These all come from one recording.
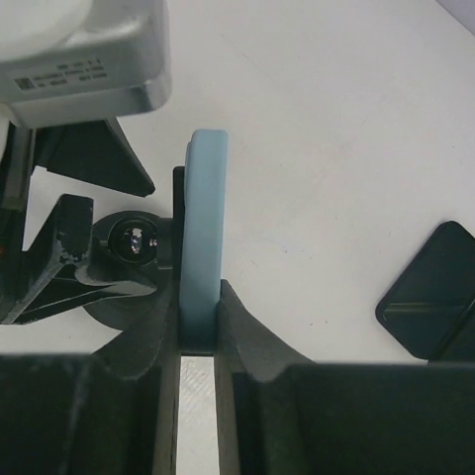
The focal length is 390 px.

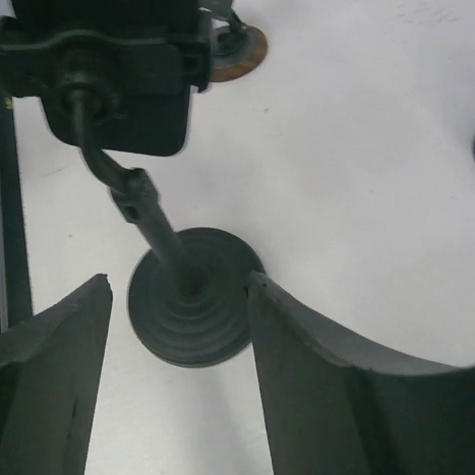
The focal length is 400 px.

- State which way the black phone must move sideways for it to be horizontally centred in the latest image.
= right
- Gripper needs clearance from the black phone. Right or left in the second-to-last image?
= left
